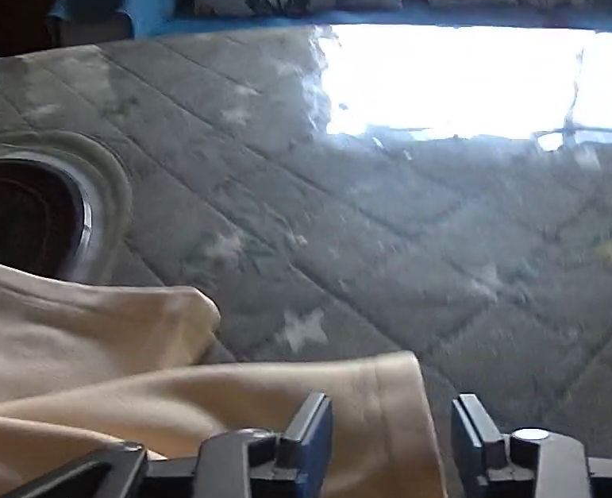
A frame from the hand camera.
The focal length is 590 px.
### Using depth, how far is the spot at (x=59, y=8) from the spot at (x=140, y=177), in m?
Approx. 1.188 m

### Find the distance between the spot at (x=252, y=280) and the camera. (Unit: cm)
Approx. 27.8 cm

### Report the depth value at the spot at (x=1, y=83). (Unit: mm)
Approx. 518 mm

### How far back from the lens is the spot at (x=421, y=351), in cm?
Approx. 23.8 cm

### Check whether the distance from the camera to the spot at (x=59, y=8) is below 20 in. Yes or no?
No

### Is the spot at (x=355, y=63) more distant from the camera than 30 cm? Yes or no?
Yes

